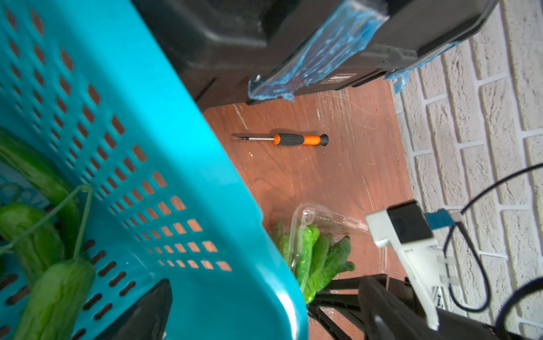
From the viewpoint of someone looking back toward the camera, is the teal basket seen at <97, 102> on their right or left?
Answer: Right.
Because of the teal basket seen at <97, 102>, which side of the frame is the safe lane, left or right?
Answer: Right.
